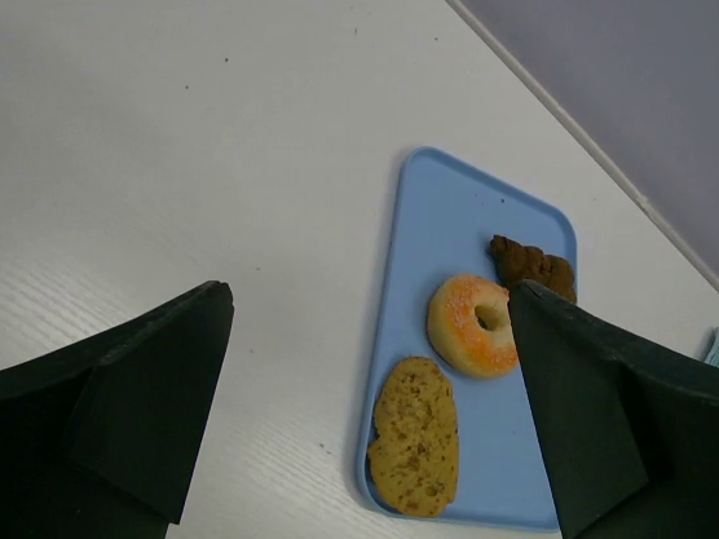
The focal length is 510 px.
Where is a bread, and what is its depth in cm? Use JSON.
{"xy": [414, 454], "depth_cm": 34.6}
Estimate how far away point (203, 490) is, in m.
0.30
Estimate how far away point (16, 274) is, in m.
0.28
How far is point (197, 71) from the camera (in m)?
0.38
